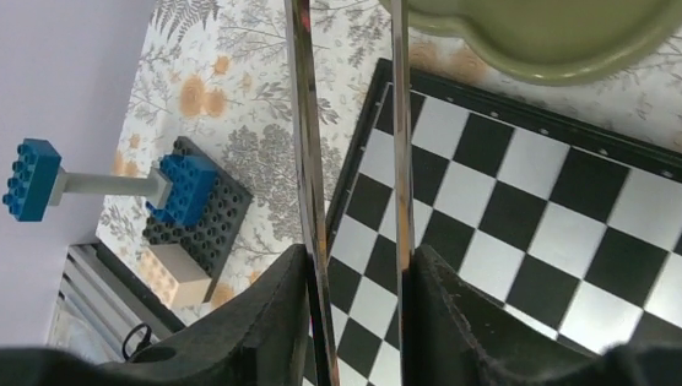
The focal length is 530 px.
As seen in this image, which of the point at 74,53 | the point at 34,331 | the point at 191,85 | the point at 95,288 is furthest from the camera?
the point at 34,331

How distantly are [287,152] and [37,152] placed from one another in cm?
20.3

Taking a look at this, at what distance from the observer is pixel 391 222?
389 millimetres

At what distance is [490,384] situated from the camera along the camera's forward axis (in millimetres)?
61

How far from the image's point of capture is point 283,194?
0.49 m

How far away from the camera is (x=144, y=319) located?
61.6 cm

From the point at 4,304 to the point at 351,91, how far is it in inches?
22.29

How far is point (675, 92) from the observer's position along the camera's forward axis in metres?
0.29

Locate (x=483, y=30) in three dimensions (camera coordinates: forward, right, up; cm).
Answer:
(35.6, 9.7, 11.1)

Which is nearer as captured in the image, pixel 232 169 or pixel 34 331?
pixel 232 169

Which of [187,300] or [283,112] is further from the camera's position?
[187,300]

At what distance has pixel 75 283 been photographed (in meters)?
0.72

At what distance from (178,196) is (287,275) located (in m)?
0.44

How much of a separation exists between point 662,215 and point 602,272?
4.6cm

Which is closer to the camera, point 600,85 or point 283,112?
point 600,85

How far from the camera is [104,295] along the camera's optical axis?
26.52 inches

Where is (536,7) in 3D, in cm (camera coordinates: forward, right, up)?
(33.9, 12.8, 12.1)

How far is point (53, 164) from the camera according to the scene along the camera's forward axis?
447mm

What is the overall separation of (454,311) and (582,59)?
0.27 m

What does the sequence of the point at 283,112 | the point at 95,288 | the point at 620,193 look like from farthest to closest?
the point at 95,288 > the point at 283,112 > the point at 620,193

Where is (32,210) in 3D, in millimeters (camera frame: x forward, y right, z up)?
(449, -256, -14)

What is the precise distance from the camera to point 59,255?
0.73m

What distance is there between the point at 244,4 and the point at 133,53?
223 mm
